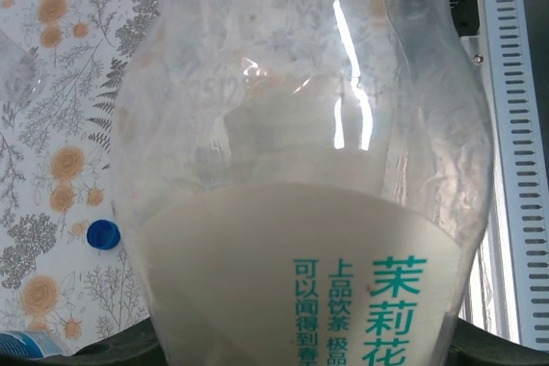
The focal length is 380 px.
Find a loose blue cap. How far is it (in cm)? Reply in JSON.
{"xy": [100, 234], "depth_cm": 38.8}
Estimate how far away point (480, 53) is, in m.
0.39
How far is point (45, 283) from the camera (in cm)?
39.2
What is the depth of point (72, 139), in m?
0.43
